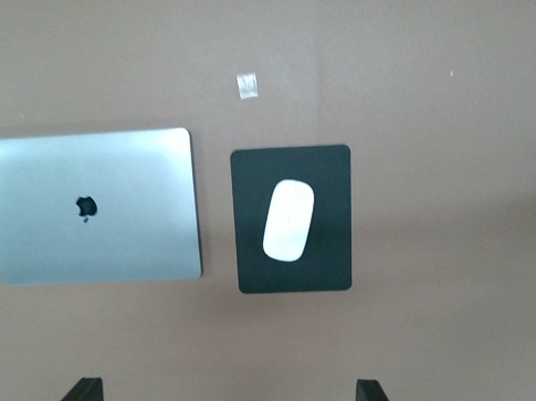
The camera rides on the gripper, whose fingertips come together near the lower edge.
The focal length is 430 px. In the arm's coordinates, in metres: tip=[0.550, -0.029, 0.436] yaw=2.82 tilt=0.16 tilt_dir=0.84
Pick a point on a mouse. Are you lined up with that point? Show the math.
Mouse: pixel (288, 220)
Where the gripper would land: (270, 197)
Error right in the picture: about 0.025 m
Error up in the picture: about -0.032 m
Picture right, in the arm's axes = (cos(yaw), sin(yaw)) = (cos(2.82), sin(2.82)) = (-0.949, 0.316)
Picture up, in the arm's axes = (-sin(yaw), cos(yaw)) = (-0.316, -0.949)
Move = error right * picture right + error up * picture up = 0.025 * (-0.949, 0.316) + (-0.032) * (-0.316, -0.949) = (-0.014, 0.038) m
Target = tip + move = (0.550, -0.029) + (-0.014, 0.038) = (0.536, 0.009) m
Length of the move = sqrt((-0.014)^2 + 0.038^2) = 0.040 m
Lined up (within 0.02 m)? 0.040 >= 0.02, so no
